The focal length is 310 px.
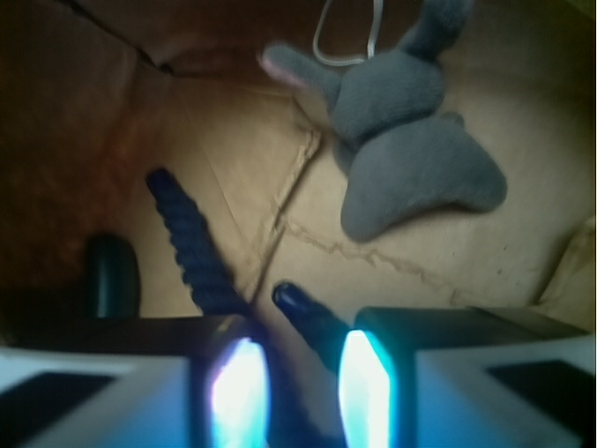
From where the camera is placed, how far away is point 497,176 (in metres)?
0.099

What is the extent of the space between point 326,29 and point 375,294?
0.106 m

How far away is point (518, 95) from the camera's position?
111mm

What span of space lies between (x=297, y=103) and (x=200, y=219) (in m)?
0.072

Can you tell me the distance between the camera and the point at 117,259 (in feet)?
0.507

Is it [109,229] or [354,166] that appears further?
[109,229]

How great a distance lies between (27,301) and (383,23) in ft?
0.636

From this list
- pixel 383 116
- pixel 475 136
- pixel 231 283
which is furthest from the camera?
pixel 231 283

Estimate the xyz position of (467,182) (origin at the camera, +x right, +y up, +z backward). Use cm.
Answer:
(5.9, 1.5, -9.6)

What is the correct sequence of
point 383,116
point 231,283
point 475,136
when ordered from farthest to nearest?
point 231,283, point 475,136, point 383,116

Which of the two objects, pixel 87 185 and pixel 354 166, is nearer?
pixel 354 166

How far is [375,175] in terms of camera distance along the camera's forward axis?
10.2 centimetres

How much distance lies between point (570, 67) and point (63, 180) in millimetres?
221

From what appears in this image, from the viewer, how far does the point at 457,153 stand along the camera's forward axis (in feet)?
0.310

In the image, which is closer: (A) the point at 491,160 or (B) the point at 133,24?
(A) the point at 491,160

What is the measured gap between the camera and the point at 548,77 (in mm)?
103

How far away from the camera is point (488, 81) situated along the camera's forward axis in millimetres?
113

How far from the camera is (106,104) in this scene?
0.144 metres

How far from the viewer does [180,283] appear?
0.155m

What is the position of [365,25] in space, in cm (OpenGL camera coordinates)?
(2.9, 7.1, -10.4)

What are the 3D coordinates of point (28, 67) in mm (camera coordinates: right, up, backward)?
(-102, 64, -111)

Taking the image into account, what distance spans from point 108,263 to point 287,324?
0.310 feet

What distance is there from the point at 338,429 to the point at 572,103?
6.22 inches
